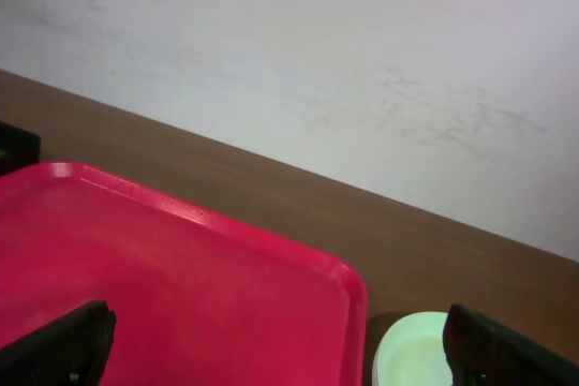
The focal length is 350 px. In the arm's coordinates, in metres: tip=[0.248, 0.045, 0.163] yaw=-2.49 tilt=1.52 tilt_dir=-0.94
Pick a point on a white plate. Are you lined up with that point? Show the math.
White plate: pixel (410, 364)
Spot straight below the gripper: below the image
Error right in the image ~ 0.156 m
Error up in the image ~ 0.127 m
Image right, in the arm's axes = (cos(yaw), sin(yaw)) = (cos(-2.49), sin(-2.49)) = (-0.795, -0.606)
Image up, in the arm's axes = (-sin(yaw), cos(yaw)) = (0.606, -0.795)
Move = error right * image right + error up * image up = 0.156 * (-0.795, -0.606) + 0.127 * (0.606, -0.795) = (-0.047, -0.196) m
Goal = tip + move = (0.248, 0.045) + (-0.047, -0.196) = (0.201, -0.151) m
Length of the move = sqrt((-0.047)**2 + (-0.196)**2) = 0.202 m
Lined up (within 0.02 m)? 0.202 >= 0.02, so no
